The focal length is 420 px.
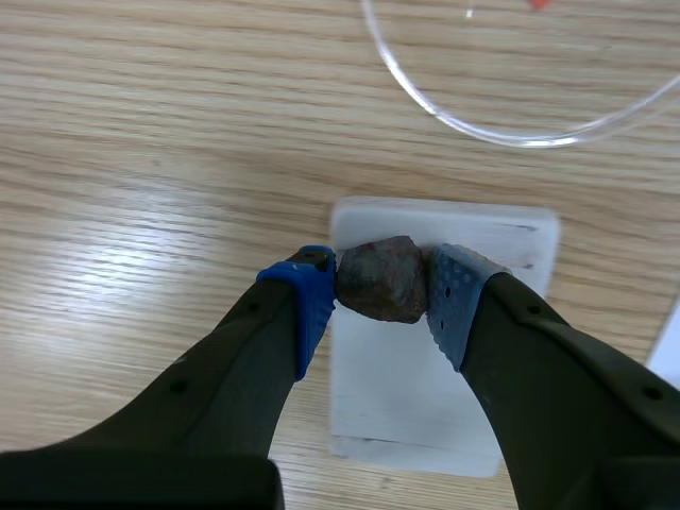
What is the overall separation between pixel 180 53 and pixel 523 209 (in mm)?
100

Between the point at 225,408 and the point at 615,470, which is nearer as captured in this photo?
the point at 615,470

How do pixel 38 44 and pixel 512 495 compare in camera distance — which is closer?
pixel 38 44

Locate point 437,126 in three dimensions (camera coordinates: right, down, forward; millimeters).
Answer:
(24, -35, 109)

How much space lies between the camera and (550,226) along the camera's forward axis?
4.23 inches

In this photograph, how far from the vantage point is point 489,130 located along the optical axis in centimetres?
10.8

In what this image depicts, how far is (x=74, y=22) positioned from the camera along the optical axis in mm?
108

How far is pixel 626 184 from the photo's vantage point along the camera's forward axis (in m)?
0.110

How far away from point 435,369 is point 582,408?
2.23 inches

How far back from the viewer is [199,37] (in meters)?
0.106

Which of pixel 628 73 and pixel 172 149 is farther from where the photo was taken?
pixel 172 149

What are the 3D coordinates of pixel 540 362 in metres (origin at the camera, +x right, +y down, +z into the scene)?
(0.040, 0.020, 0.084)

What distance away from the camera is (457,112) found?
10.7 cm

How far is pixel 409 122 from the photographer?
10.9cm

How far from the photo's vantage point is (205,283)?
0.460ft

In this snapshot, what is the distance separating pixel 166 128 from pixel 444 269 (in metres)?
0.089

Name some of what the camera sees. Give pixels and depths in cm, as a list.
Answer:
- brownish-grey stone [385, 272]: 12.3 cm
- white plate [426, 404]: 13.5 cm

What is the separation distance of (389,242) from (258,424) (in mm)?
58
